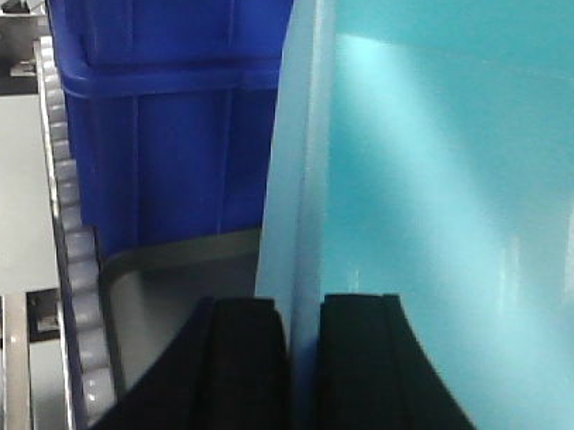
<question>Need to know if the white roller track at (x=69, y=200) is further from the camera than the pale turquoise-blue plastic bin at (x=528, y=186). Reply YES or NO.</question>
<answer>YES</answer>
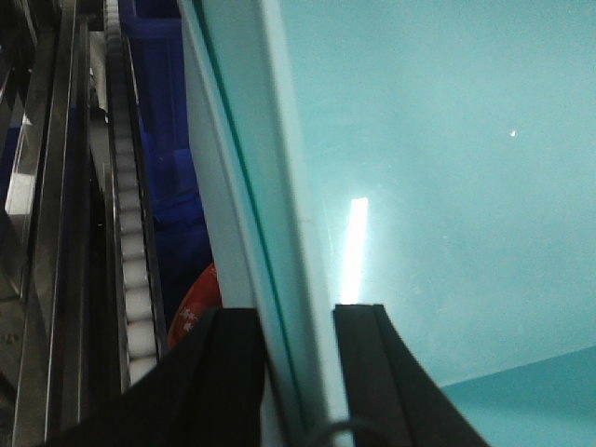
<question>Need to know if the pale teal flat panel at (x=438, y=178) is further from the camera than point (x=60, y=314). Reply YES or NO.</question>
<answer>NO</answer>
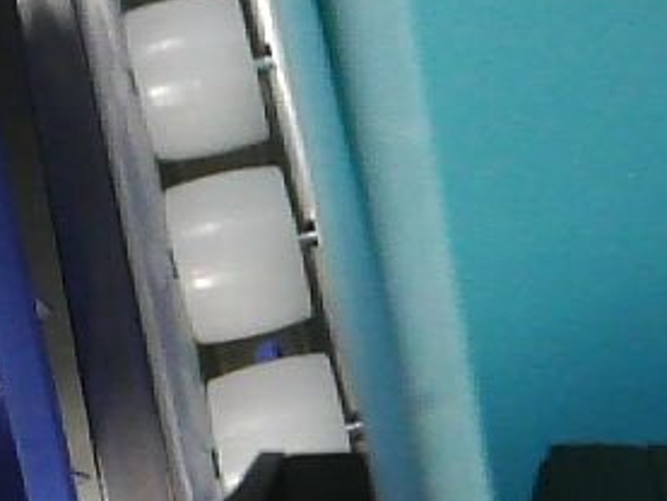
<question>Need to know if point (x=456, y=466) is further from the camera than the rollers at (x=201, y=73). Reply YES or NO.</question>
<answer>NO</answer>
